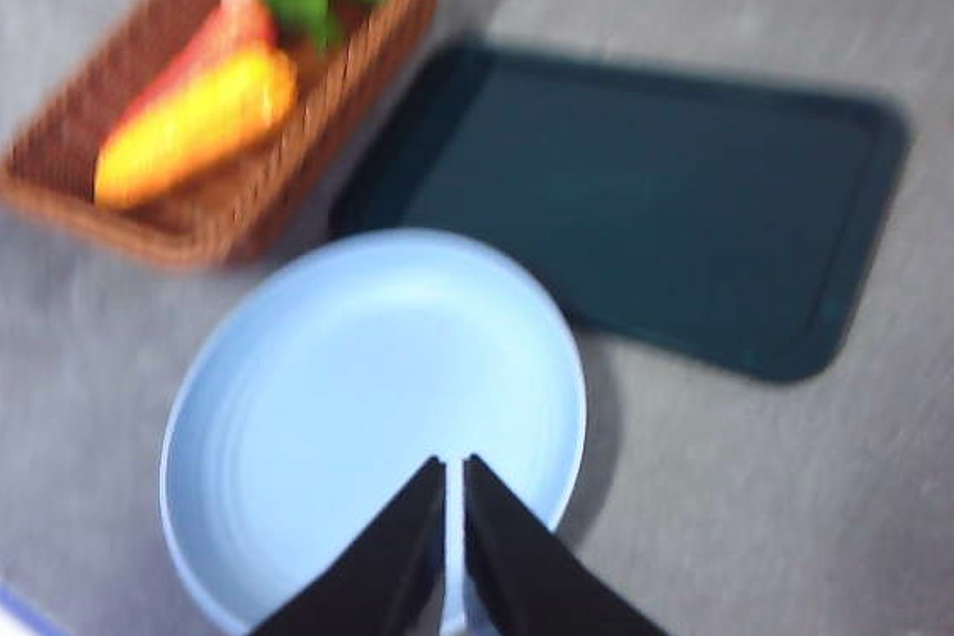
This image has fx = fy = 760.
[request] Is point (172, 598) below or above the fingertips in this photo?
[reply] Point (172, 598) appears below the fingertips in the photo.
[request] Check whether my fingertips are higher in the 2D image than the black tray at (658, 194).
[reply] No.
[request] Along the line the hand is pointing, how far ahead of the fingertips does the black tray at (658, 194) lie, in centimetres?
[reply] Roughly 26.3 centimetres ahead of the tips.
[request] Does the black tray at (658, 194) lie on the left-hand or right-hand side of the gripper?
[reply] right
